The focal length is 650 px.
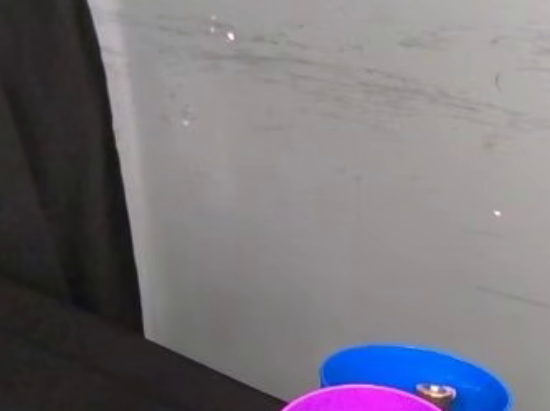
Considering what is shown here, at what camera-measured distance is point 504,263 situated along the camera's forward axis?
0.641m

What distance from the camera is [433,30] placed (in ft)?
1.967

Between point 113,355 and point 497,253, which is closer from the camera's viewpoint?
point 113,355

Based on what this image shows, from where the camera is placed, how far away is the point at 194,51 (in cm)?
78.5

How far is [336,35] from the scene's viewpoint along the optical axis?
0.663m

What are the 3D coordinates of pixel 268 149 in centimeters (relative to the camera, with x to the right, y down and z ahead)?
(-0.6, -6.4, 77.2)

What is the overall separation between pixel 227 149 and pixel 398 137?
0.238 metres

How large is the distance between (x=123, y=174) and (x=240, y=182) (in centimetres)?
19.4

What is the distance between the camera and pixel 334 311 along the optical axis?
809 mm

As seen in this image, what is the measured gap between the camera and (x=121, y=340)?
0.543m

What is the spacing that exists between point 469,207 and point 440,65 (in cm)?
14.2

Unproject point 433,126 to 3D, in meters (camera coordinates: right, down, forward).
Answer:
(0.155, -0.077, 0.634)

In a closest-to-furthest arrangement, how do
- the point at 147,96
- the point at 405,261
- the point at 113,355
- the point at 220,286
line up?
the point at 113,355 < the point at 405,261 < the point at 147,96 < the point at 220,286

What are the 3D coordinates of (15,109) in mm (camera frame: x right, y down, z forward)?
(-308, -113, 808)

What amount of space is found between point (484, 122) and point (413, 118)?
0.236ft

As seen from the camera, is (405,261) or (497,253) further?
(405,261)

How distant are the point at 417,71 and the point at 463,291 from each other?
0.237 m

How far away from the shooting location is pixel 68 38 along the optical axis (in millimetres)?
792

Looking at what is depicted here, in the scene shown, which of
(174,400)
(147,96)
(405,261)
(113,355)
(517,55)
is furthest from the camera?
(147,96)

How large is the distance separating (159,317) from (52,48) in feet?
1.459

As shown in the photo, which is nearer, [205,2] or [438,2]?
[438,2]

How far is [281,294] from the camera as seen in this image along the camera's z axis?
854 mm

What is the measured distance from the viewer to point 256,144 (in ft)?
2.557
